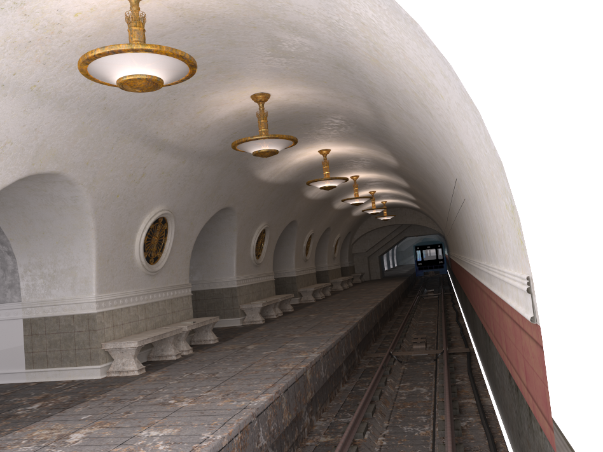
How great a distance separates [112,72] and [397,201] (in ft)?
77.8

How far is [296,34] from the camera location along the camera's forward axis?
581cm

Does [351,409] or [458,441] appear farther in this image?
[351,409]

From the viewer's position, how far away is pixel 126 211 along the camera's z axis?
29.7ft

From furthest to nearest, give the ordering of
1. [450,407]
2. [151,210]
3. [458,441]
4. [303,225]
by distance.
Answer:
[303,225], [151,210], [450,407], [458,441]

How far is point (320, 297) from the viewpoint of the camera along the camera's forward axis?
21285 millimetres

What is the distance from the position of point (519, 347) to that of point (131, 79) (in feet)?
12.3

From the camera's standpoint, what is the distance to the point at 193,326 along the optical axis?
1032 cm

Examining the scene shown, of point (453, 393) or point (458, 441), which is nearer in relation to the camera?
point (458, 441)

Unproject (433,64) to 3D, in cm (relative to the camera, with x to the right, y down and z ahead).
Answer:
(85, -104, 360)

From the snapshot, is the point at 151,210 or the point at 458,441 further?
the point at 151,210

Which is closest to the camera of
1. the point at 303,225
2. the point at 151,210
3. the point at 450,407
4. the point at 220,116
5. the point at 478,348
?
the point at 450,407

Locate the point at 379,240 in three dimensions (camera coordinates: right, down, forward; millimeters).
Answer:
(4557, 853, 32925)

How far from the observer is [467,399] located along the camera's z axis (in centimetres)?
911

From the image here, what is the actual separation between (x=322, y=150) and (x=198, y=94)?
558cm

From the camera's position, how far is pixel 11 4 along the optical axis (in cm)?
480

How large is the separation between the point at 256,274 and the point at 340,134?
5.90 metres

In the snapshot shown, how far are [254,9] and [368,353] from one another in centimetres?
1061

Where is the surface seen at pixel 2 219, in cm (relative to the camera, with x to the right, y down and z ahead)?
(-446, -11, 847)

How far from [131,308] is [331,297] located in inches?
511

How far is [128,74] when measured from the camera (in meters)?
4.76

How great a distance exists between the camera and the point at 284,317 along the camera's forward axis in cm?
1528

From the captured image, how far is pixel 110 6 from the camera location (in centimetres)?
528
